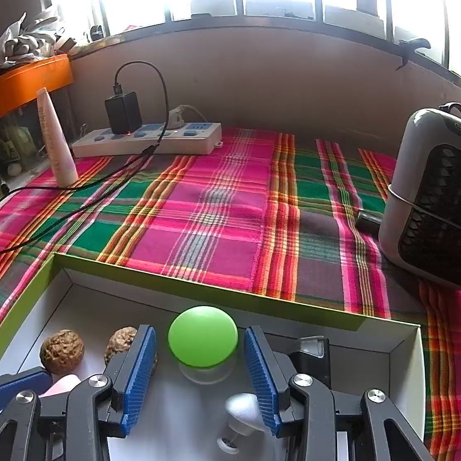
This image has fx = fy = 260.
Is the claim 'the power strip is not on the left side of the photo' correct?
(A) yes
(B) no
(B) no
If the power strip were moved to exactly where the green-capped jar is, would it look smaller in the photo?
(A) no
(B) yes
(A) no
